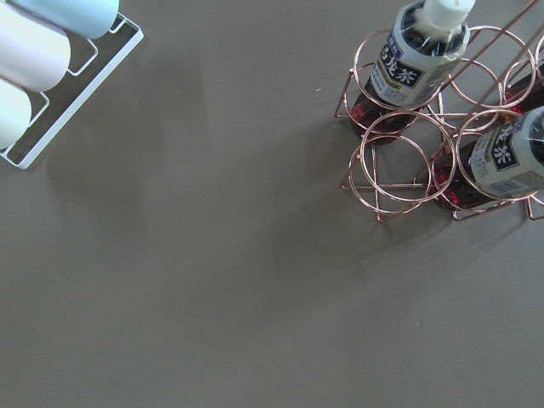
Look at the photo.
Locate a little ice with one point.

There isn't a little ice in this view.

The rack at [399, 161] is less than 100cm from camera, true? (yes/no)

yes

What distance is the spot at [435, 279] from the camera at? Roughly is fine.

Close to 44cm.

